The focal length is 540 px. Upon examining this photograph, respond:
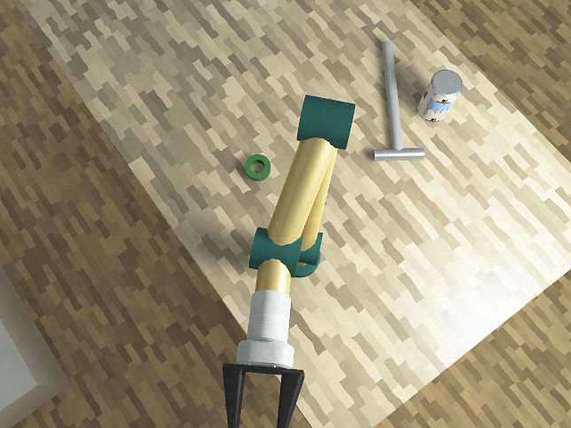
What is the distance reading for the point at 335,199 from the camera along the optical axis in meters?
1.20

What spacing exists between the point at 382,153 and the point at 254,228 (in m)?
0.33

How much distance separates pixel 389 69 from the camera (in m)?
1.27

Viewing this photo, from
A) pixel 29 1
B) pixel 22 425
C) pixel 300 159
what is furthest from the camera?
pixel 22 425

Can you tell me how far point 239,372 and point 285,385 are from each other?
6.6 centimetres

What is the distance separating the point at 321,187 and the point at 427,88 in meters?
0.46

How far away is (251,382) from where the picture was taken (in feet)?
5.90

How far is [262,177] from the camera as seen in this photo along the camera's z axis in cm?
119.1

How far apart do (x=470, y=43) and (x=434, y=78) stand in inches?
47.57

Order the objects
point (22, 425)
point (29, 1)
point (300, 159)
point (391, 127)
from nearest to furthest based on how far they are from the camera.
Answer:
point (300, 159) < point (391, 127) < point (29, 1) < point (22, 425)

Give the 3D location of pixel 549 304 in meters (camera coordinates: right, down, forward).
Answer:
(0.903, 0.311, 1.894)

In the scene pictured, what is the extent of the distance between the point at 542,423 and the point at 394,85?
49.00 inches

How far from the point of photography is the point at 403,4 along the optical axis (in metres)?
1.35

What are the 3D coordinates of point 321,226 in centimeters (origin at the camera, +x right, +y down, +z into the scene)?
(7.8, 2.8, 117.6)

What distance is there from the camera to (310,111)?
74.7 cm

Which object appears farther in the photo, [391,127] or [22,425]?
[22,425]

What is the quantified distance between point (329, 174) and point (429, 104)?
0.46 m

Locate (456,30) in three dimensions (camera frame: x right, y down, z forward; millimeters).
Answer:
(691, -743, 2222)

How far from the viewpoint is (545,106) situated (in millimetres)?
2123

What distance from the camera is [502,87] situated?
214.6 cm

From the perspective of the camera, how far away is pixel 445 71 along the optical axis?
3.790ft

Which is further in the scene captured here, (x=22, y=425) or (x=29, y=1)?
(x=22, y=425)
